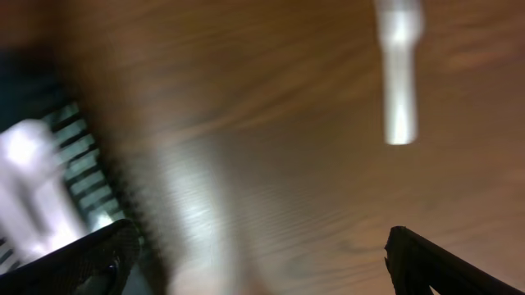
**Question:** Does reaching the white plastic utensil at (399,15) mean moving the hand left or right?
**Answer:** right

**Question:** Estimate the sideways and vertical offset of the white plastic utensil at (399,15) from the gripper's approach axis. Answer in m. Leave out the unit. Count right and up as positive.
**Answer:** 0.130, 0.081

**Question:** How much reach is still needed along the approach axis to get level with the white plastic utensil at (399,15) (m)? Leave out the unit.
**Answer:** 0.207

